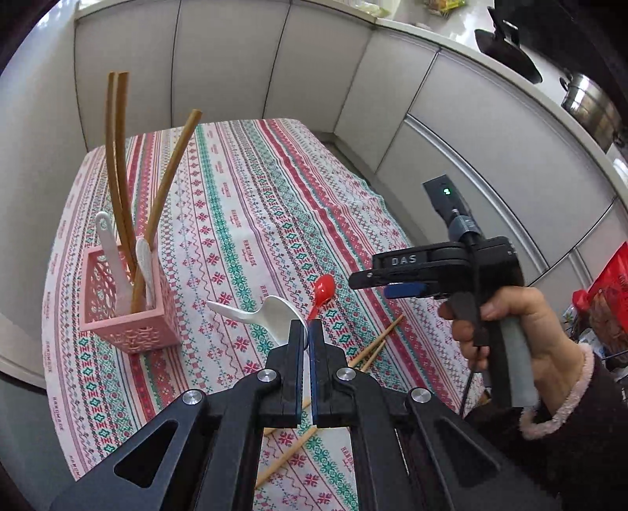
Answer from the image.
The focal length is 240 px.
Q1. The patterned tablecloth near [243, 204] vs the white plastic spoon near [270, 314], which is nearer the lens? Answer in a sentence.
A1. In the comparison between the patterned tablecloth near [243, 204] and the white plastic spoon near [270, 314], the closer to the camera is the white plastic spoon.

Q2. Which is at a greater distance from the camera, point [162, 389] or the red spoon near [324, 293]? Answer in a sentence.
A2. Between point [162, 389] and the red spoon near [324, 293], the greater distance from the camera belongs to the red spoon near [324, 293].

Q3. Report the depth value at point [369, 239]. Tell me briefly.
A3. Point [369, 239] lies at roughly 0.393 m from the camera.

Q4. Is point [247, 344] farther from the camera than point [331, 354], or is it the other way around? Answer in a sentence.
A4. Out of point [247, 344] and point [331, 354], the one further from the camera is point [247, 344].

